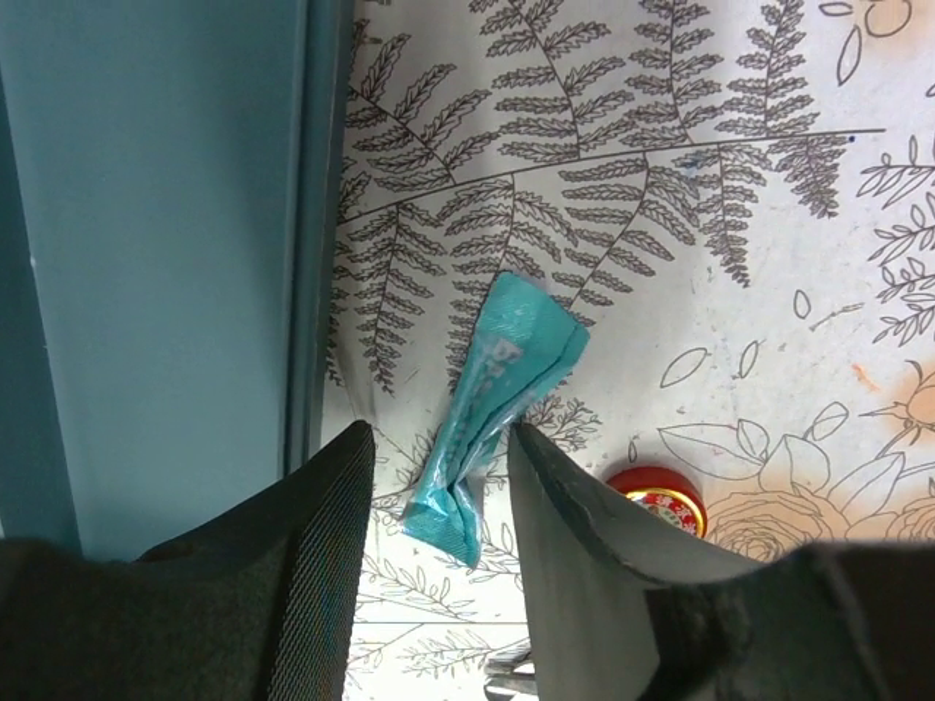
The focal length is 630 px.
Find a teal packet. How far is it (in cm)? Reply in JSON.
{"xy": [531, 339], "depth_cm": 13.8}
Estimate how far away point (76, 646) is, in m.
0.037
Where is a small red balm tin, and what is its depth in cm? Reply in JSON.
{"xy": [650, 485], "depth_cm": 14.6}
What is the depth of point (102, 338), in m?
0.156
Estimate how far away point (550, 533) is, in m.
0.092
